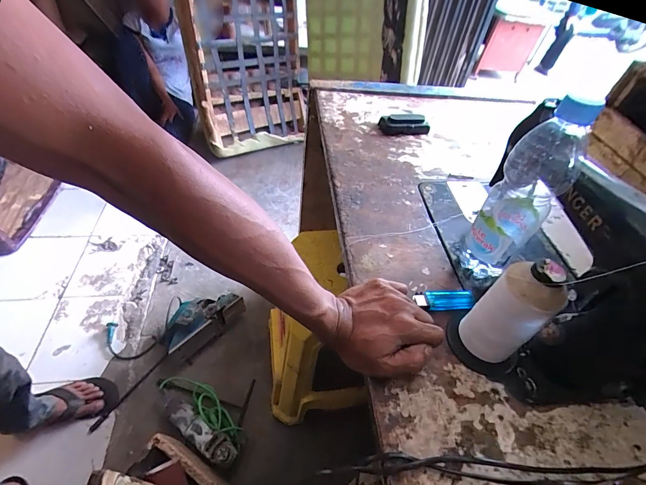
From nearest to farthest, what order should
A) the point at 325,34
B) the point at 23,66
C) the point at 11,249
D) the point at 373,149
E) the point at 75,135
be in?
the point at 23,66
the point at 75,135
the point at 373,149
the point at 11,249
the point at 325,34

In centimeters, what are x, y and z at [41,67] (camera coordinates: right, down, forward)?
(-14.5, -9.0, 17.0)

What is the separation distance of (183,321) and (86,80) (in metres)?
0.90

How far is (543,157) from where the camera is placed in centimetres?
32.3

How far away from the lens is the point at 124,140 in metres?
0.20

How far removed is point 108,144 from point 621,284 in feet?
1.35

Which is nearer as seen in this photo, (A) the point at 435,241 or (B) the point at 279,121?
(A) the point at 435,241

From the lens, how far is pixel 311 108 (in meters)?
0.81

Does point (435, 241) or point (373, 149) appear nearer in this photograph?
point (435, 241)

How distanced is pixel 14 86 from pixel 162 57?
6.131 ft

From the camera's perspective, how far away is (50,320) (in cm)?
108.5

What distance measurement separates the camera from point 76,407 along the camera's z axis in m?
0.90

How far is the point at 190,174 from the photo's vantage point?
226 mm

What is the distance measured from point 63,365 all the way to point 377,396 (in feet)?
3.61

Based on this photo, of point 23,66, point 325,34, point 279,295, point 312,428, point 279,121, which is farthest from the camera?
point 279,121

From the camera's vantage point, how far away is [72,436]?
34.38 inches

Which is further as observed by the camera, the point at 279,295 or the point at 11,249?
the point at 11,249

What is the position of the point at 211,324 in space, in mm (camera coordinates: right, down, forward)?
(-353, 260, 1043)

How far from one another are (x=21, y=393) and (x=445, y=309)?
3.000 ft

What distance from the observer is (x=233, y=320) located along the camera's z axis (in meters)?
1.12

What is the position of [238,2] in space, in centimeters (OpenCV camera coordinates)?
(-36.4, -102.8, 141.0)

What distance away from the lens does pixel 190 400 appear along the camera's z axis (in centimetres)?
95.1

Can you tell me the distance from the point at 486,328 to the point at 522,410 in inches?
3.59
